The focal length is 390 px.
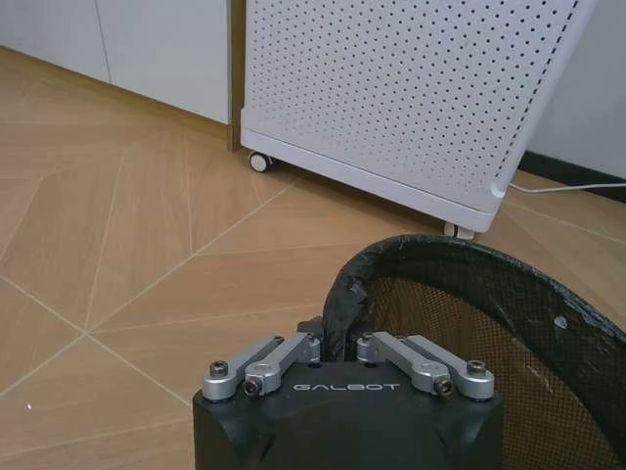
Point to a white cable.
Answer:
(563, 188)

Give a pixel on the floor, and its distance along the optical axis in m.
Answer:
(117, 245), 0.646 m

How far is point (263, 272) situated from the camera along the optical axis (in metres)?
0.636

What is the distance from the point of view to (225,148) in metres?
0.973

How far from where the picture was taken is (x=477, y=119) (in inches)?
24.07

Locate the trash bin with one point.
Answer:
[508, 324]

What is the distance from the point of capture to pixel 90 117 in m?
1.025

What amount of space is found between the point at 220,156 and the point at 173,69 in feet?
0.739

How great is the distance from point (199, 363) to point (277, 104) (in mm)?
522

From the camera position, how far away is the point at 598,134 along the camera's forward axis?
973 millimetres

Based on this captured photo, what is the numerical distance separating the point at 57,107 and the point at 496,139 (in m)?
1.108

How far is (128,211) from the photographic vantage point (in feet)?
2.374

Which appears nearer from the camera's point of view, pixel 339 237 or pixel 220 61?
pixel 339 237

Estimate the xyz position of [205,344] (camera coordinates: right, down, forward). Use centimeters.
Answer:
(-14.5, 14.0, 51.4)

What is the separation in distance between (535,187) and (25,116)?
53.04 inches

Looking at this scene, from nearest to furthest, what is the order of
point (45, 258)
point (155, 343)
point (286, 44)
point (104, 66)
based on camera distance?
point (155, 343), point (45, 258), point (286, 44), point (104, 66)

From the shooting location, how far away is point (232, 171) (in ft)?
2.906

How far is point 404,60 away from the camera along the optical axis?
2.031 ft

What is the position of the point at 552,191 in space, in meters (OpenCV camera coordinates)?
(0.628, -0.127, 1.009)

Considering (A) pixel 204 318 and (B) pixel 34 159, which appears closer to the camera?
(A) pixel 204 318

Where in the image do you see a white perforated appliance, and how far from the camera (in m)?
[411, 88], 0.636 m
